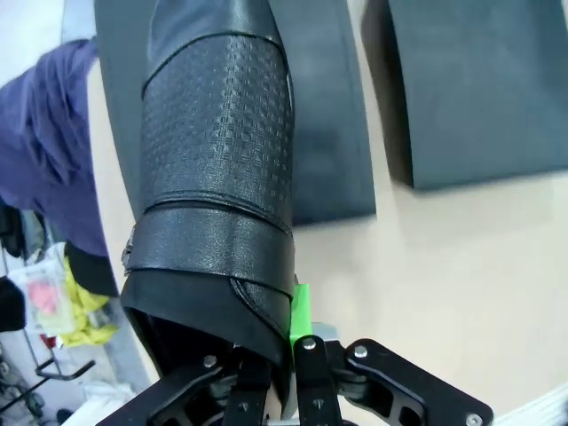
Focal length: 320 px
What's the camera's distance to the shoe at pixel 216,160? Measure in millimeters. Around 110 millimeters.
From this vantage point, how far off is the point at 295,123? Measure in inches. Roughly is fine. The point at 295,123 sits about 10 inches away.
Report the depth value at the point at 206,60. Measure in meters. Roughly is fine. I'd estimate 0.12 meters.
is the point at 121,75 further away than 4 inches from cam Yes.
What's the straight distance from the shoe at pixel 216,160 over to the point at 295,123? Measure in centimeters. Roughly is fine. I get 15 centimeters.
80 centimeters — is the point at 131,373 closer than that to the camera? No.
